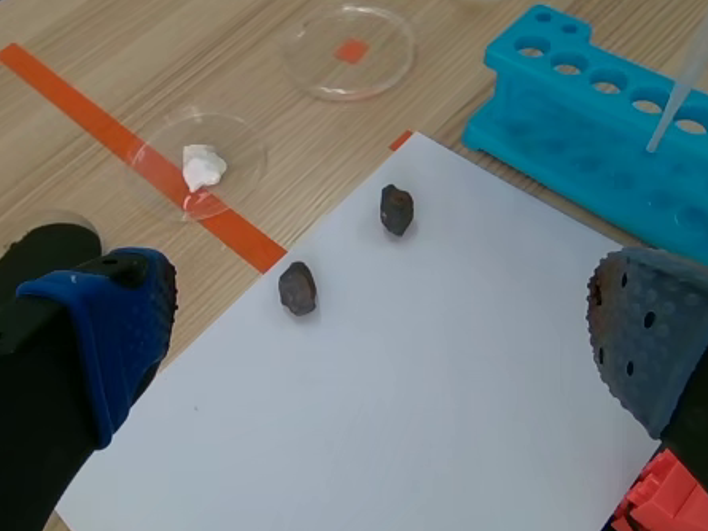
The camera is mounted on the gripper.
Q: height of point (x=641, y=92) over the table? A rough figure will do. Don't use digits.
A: six centimetres
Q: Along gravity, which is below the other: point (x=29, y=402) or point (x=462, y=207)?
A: point (x=462, y=207)
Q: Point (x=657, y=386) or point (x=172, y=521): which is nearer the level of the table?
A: point (x=172, y=521)
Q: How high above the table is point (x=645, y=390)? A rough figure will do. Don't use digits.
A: twenty centimetres
